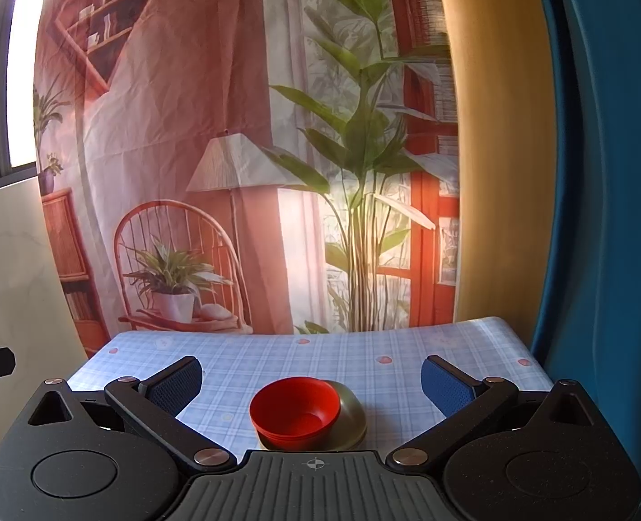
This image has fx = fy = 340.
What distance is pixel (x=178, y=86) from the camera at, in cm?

66.7 centimeters

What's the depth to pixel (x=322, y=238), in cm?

74.1 centimeters

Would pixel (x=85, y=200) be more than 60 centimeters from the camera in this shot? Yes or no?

yes

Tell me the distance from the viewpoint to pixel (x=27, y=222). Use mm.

888 millimeters

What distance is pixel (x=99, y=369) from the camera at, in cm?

60.0 centimeters

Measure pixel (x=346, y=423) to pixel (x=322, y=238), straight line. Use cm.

42.4 centimeters

